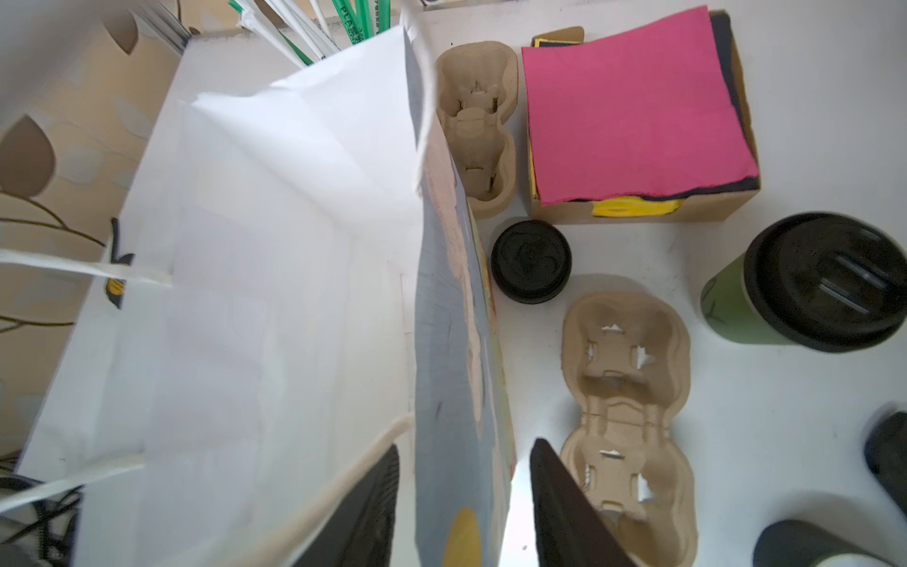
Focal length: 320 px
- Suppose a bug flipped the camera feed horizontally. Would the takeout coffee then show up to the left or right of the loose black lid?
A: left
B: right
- A: left
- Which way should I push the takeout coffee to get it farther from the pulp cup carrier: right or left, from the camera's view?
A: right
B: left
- A: right
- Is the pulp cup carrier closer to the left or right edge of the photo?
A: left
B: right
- B: right
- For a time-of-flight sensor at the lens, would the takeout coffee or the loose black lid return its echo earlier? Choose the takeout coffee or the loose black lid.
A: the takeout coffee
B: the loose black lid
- A: the takeout coffee
